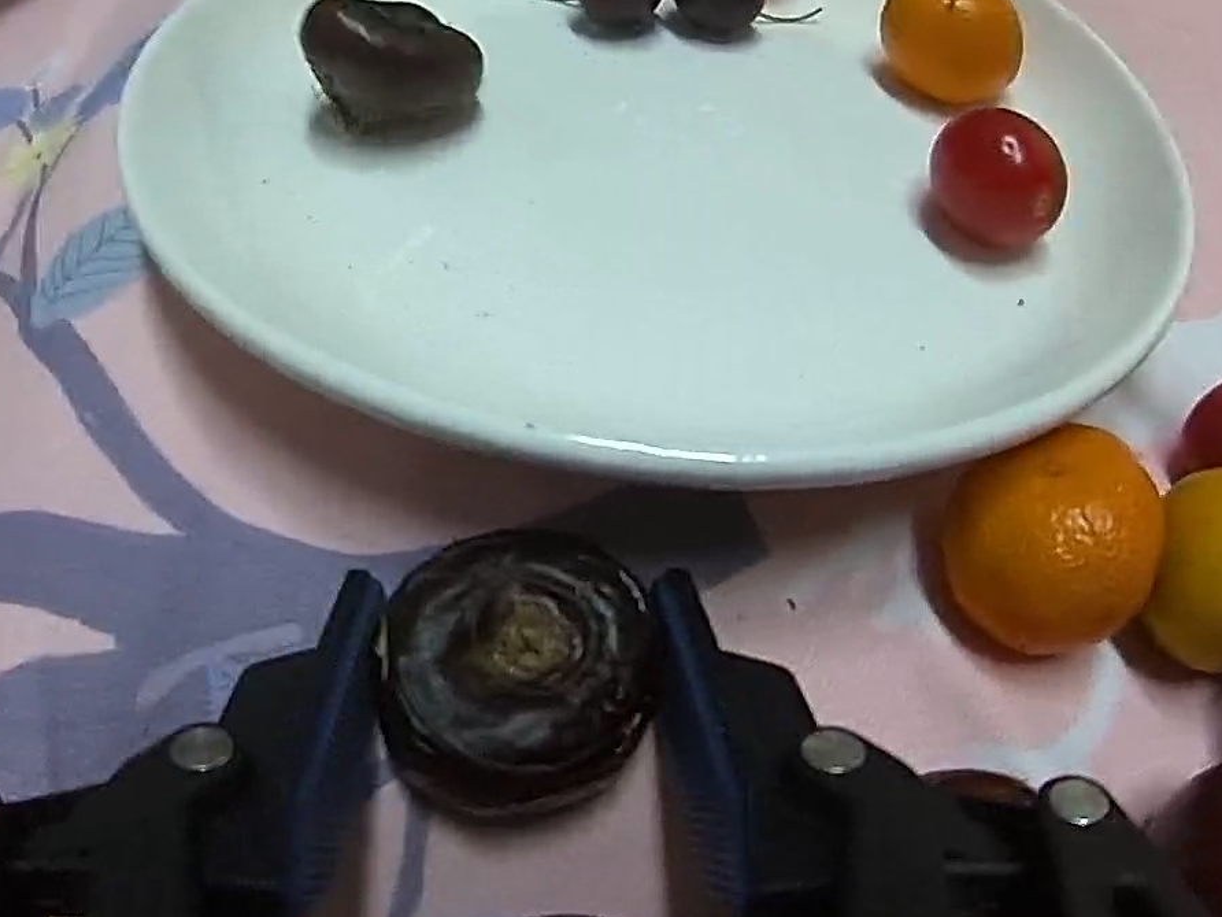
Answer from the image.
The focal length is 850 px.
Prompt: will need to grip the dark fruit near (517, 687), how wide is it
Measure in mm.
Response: 35 millimetres

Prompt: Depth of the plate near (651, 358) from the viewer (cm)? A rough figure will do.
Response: 15 centimetres

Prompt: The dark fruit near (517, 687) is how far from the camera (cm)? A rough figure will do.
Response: 10 centimetres

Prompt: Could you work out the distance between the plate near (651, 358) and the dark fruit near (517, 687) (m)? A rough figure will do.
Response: 0.07 metres

